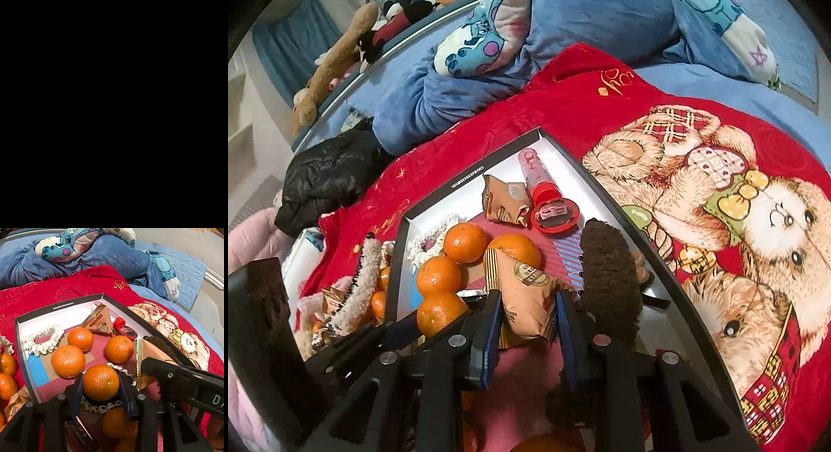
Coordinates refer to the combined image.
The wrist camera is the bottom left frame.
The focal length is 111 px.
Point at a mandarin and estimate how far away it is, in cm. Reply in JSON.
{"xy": [100, 382], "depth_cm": 9.6}
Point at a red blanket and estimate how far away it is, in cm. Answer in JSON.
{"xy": [46, 292], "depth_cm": 30.3}
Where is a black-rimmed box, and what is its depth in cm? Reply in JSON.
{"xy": [62, 307], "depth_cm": 21.2}
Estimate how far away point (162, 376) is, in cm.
9.2
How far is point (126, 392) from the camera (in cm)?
8.5
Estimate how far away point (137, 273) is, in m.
0.484
